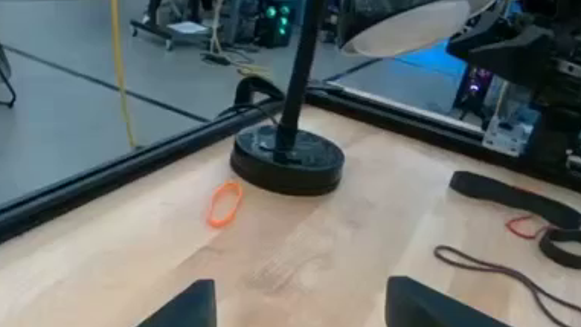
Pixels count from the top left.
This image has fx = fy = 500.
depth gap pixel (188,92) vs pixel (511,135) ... 2783mm
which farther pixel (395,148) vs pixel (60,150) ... Pixel (60,150)
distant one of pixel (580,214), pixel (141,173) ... Pixel (580,214)
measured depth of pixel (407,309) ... 94mm
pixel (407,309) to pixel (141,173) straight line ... 430mm
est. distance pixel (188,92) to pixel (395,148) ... 3027mm
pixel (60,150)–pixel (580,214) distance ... 2323mm
